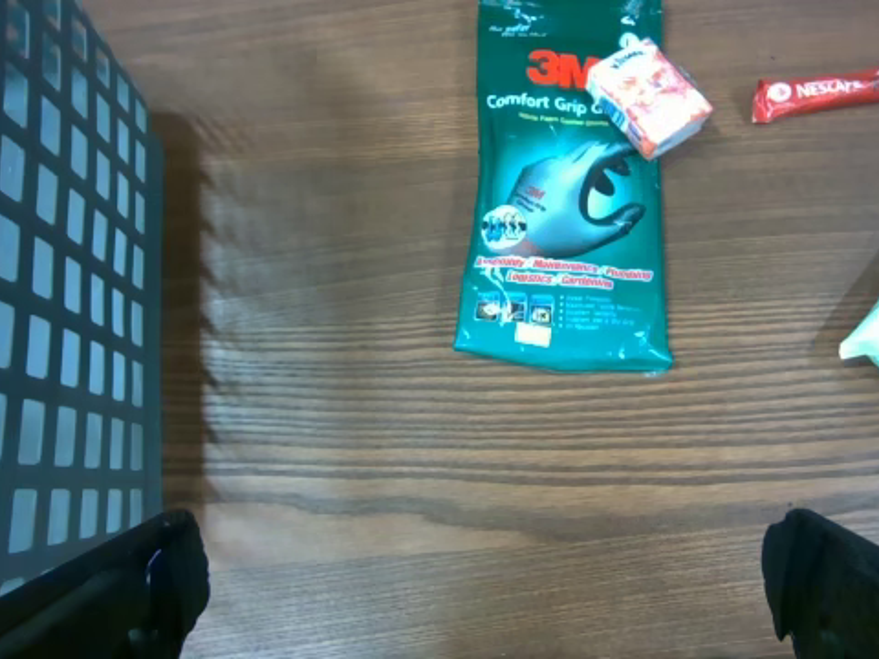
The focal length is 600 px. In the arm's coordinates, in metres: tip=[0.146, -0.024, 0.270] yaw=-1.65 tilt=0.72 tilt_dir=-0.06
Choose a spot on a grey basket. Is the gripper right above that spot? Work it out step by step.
Grey basket: at (35, 156)
Spot straight below the gripper: (498, 505)
Gap right in the image ≈ -0.209 m
Gap up in the image ≈ 0.151 m
Image right, in the arm's axes = (cos(yaw), sin(yaw)) = (cos(-1.65), sin(-1.65)) = (-0.079, -0.997)
Image up, in the arm's axes = (-sin(yaw), cos(yaw)) = (0.997, -0.079)
Move = gap right · image right + gap up · image up = -0.209 · (-0.079, -0.997) + 0.151 · (0.997, -0.079) = (0.167, 0.196) m
Target = tip + move = (0.146, -0.024) + (0.167, 0.196) = (0.313, 0.172) m
Distance to move = √(0.167² + 0.196²) = 0.257 m
Lined up (within 0.02 m)? 0.257 ≥ 0.02, so no
